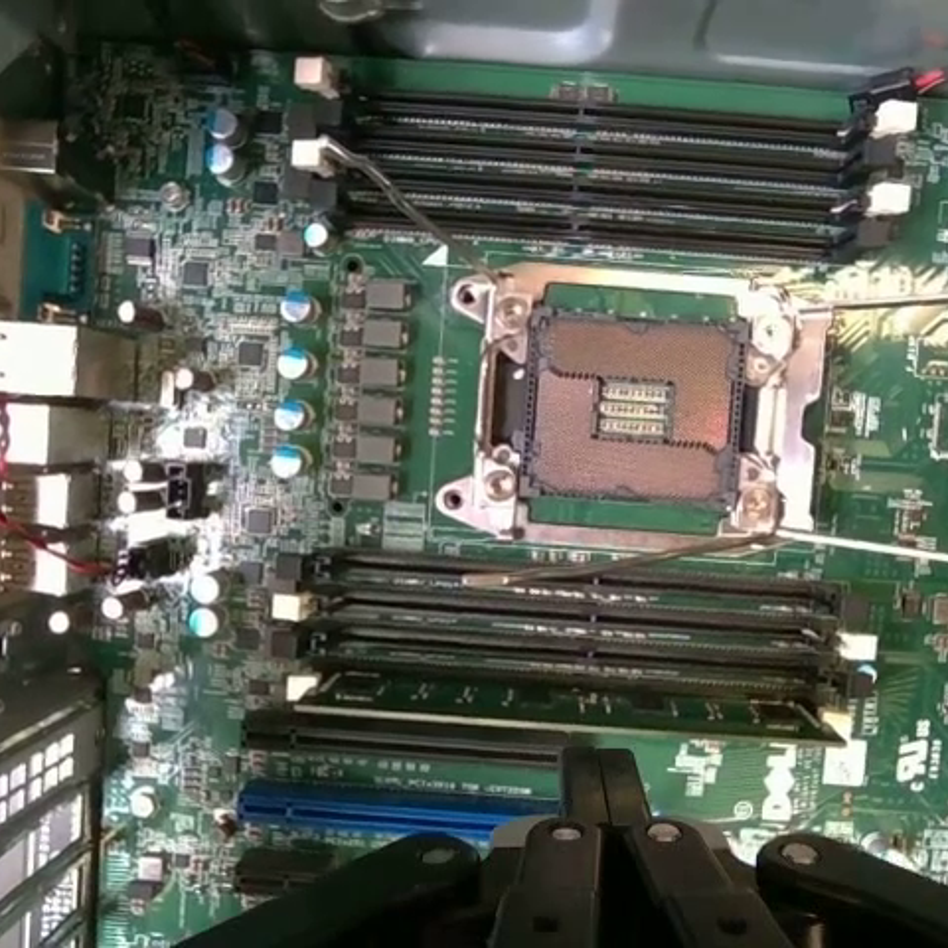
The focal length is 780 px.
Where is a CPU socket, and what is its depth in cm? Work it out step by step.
Pixel: (605, 405)
Edges: (481, 398), (802, 421)
Apparent span = sqrt((802 - 481)**2 + (421 - 398)**2) = 322 px
Real span ~ 8.6 cm
Distance = focal length * real span / apparent span = 780 * 8.6 / 322 = 20.8 cm
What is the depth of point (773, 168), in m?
0.21
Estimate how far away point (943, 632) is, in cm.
21.8
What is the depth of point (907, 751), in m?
0.22
